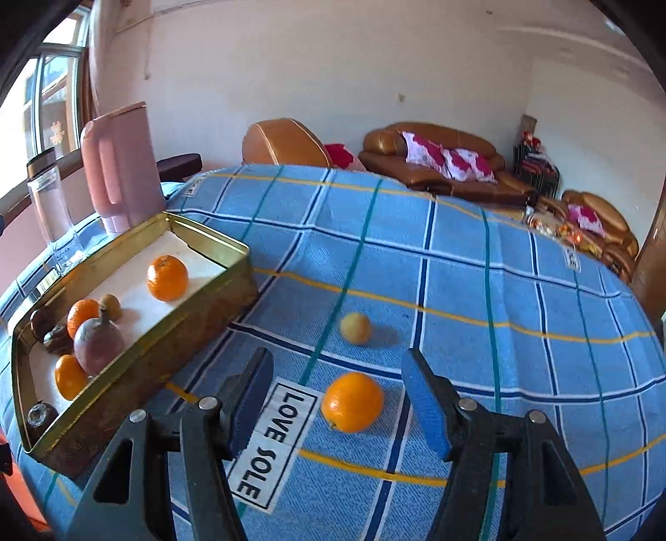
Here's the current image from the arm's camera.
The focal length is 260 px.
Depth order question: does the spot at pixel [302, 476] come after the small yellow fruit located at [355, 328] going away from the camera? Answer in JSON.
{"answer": false}
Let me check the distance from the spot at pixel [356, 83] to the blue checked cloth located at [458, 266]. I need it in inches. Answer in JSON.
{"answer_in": 101.4}
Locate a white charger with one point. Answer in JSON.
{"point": null}
